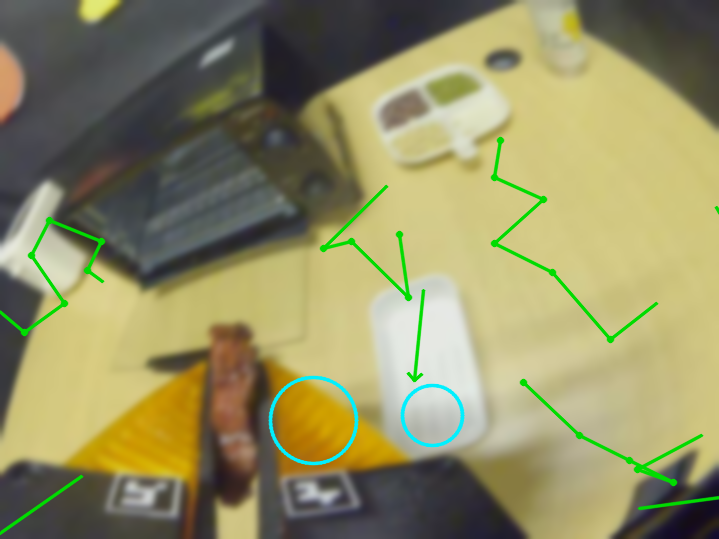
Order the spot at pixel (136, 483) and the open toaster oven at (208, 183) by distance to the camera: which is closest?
spot at pixel (136, 483)

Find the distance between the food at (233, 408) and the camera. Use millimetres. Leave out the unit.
107

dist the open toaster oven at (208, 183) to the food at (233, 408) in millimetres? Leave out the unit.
508

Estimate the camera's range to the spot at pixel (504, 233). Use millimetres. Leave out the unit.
374

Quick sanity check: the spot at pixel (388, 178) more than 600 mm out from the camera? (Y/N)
N

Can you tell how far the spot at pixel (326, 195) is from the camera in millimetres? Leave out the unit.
403

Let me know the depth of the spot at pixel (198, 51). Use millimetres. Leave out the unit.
572

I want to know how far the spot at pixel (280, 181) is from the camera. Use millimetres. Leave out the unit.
392

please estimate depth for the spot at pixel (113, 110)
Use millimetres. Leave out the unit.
616

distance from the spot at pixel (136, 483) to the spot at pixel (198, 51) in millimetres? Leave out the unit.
746

